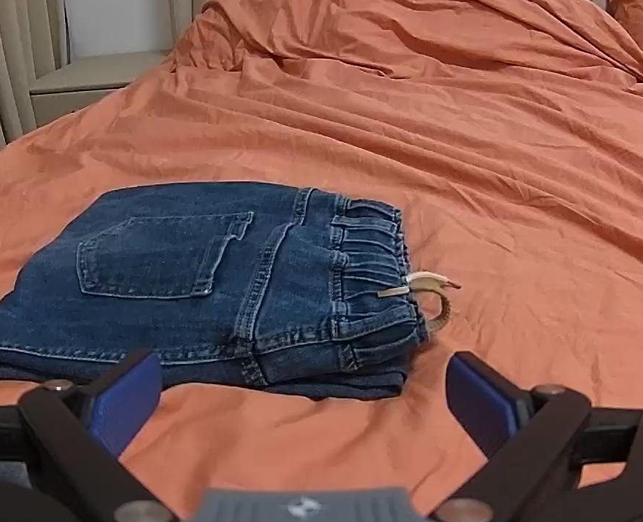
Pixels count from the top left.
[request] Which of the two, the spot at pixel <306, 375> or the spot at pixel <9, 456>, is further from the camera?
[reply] That would be the spot at pixel <306, 375>.
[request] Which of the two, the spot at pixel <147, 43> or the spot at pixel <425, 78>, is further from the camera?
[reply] That would be the spot at pixel <147, 43>.
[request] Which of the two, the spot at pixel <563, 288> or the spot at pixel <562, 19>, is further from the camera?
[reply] That would be the spot at pixel <562, 19>.
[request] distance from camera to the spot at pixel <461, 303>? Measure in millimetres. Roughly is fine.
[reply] It's roughly 427 mm from the lens.
